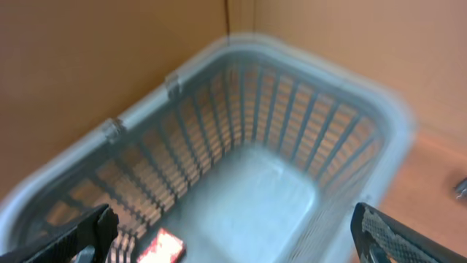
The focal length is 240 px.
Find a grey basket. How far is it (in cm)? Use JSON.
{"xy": [238, 161], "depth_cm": 55.4}
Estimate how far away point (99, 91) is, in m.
0.449
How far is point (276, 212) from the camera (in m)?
0.479
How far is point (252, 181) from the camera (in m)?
0.524
